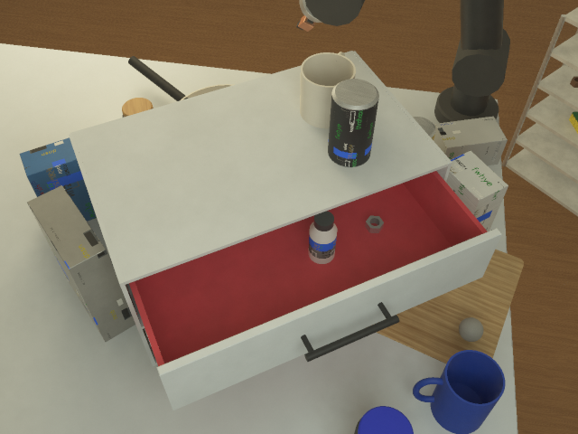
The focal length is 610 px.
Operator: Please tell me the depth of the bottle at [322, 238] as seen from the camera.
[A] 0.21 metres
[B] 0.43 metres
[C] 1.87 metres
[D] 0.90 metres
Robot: [D] 0.90 metres
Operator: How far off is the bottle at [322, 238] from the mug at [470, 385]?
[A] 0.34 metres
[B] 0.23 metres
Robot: [A] 0.34 metres
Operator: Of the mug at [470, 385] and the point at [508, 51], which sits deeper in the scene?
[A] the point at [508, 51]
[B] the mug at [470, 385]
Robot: [A] the point at [508, 51]
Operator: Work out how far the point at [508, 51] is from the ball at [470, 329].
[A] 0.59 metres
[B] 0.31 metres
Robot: [A] 0.59 metres
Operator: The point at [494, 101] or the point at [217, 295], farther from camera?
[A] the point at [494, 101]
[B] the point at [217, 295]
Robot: [A] the point at [494, 101]
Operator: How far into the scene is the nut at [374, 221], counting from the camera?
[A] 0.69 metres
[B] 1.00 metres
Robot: [B] 1.00 metres
